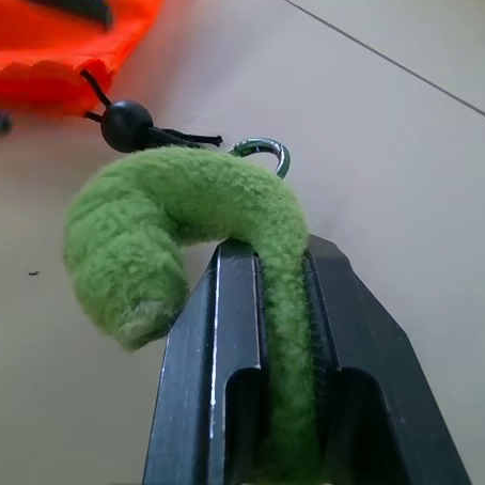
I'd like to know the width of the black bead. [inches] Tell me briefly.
I'd put it at 0.6 inches.

